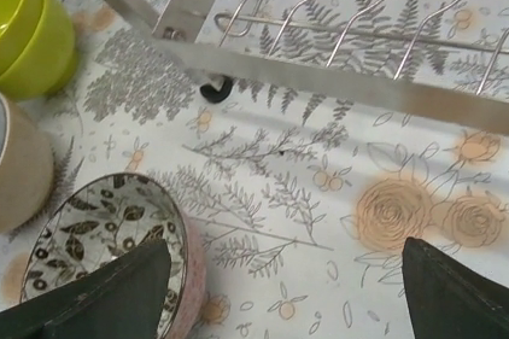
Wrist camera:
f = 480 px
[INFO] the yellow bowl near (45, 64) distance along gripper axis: 23.6cm
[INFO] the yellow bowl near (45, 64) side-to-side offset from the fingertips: Left: 19.5cm
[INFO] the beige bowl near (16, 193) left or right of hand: Left
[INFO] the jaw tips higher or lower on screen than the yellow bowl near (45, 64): Lower
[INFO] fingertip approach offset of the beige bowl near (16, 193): 12.9cm
